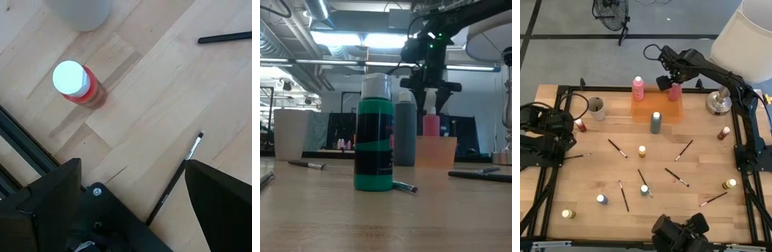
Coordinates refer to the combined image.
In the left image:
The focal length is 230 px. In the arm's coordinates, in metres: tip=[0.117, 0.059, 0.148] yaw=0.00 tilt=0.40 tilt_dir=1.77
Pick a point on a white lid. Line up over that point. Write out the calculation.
White lid: pixel (72, 80)
Where the gripper would land: (132, 151)
Error right in the image ≈ -0.047 m
Error up in the image ≈ 0.061 m
Image right, in the arm's axes = (cos(yaw), sin(yaw)) = (cos(0.00), sin(0.00)) = (1.000, 0.000)
Image up, in the arm's axes = (-sin(yaw), cos(yaw)) = (0.000, 1.000)
Move = error right × image right + error up × image up = -0.047 × (1.000, 0.000) + 0.061 × (0.000, 1.000) = (-0.047, 0.061) m
New position = tip + move = (0.117, 0.059) + (-0.047, 0.061) = (0.070, 0.120) m
Distance to move = √((-0.047)² + 0.061²) = 0.077 m
Lined up before the move (within 0.02 m)? 0.077 ≥ 0.02, so no
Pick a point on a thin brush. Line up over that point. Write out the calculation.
Thin brush: pixel (173, 181)
Where the gripper would land: (132, 151)
Error right in the image ≈ 0.048 m
Error up in the image ≈ -0.035 m
Image right, in the arm's axes = (cos(yaw), sin(yaw)) = (cos(0.00), sin(0.00)) = (1.000, 0.000)
Image up, in the arm's axes = (-sin(yaw), cos(yaw)) = (0.000, 1.000)
Move = error right × image right + error up × image up = 0.048 × (1.000, 0.000) + (-0.035) × (0.000, 1.000) = (0.048, -0.035) m
New position = tip + move = (0.117, 0.059) + (0.048, -0.035) = (0.165, 0.024) m
Distance to move = √(0.048² + (-0.035)²) = 0.059 m
Lined up before the move (within 0.02 m)? 0.059 ≥ 0.02, so no
